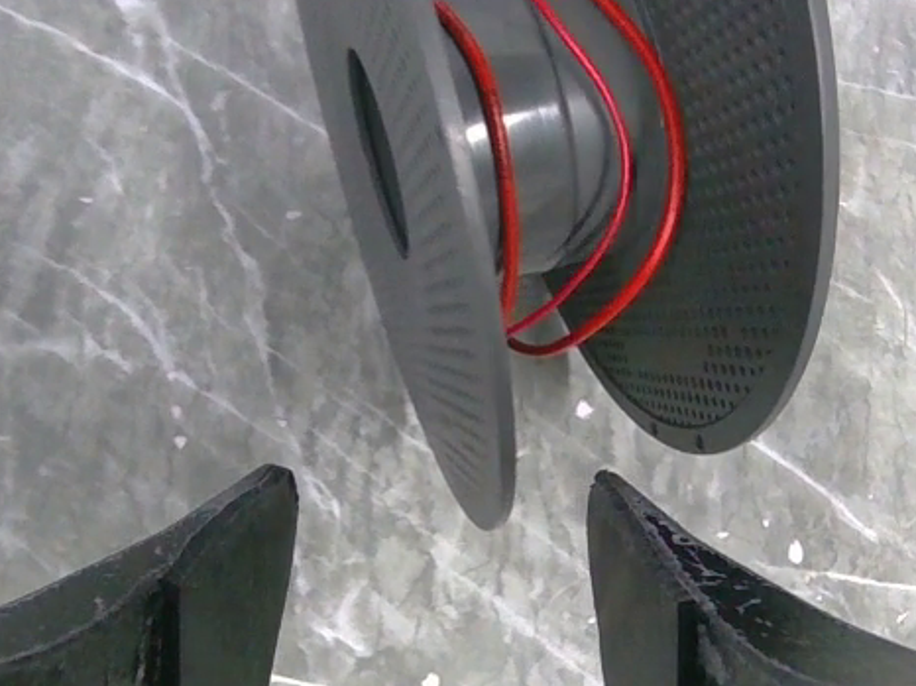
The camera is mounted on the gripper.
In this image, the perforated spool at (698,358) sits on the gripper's right.
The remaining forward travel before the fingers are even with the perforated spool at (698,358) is 0.058 metres.
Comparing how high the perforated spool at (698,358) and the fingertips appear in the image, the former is higher.
